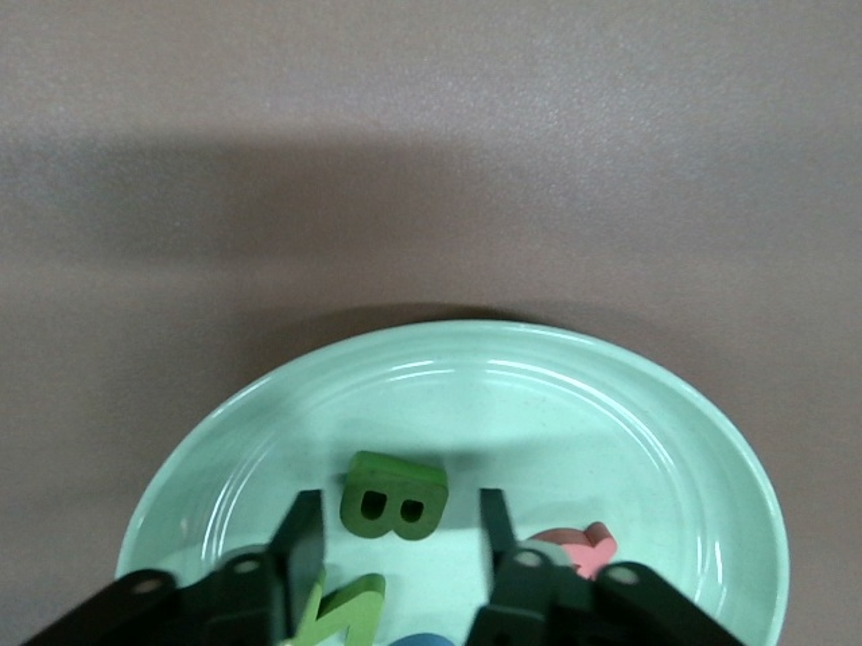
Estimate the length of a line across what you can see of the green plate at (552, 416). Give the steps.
True size ~ 16.4 cm
Opposite edges: (152, 483), (768, 483)
Size in pixels = 768 - 152 = 616 px
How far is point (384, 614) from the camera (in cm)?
17.7
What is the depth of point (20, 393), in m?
0.15
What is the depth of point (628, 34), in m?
0.13
